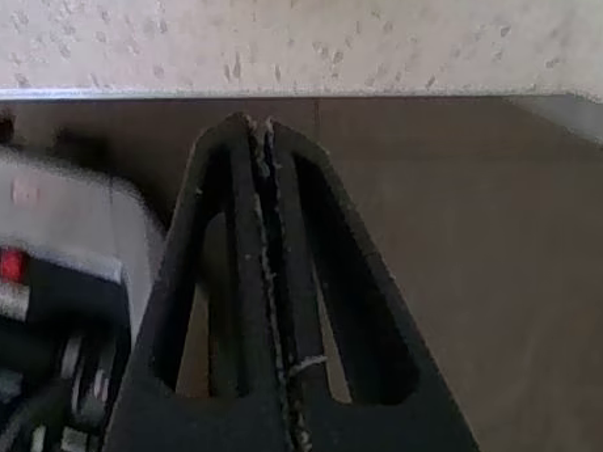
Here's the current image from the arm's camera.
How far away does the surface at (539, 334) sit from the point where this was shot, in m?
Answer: Roughly 1.204 meters.
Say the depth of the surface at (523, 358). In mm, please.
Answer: It's about 1207 millimeters away.
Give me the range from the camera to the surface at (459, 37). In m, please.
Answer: It's roughly 0.261 meters from the lens.
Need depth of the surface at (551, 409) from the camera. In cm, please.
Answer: Maybe 120.9 centimeters.
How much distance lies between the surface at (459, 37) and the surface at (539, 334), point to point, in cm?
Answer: approx 100.1 centimeters
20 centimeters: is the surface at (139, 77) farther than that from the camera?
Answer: Yes.
